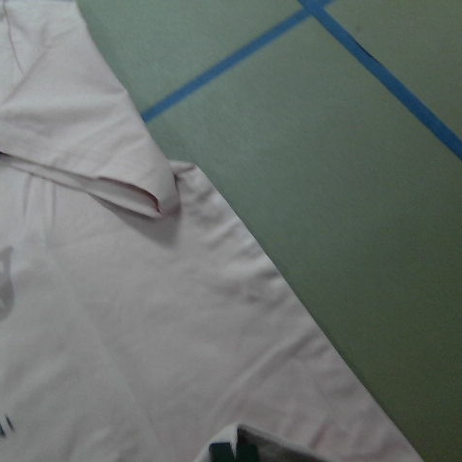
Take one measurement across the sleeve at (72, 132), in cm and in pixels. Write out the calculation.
Physical size ≈ 10.3 cm
Opposite edges: (15, 167), (130, 99)
Apparent size = √((130 - 15)² + (167 - 99)²) = 134 px
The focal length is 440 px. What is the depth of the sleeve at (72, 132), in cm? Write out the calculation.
Distance from the camera = focal length × physical size / apparent size = 440 × 10.3 / 134 = 33.8 cm
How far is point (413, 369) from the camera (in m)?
0.25
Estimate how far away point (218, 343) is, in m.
0.28
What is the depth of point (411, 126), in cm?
29.5
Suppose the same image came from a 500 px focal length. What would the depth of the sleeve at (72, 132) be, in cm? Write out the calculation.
Distance from the camera = focal length × physical size / apparent size = 500 × 10.3 / 134 = 38.4 cm
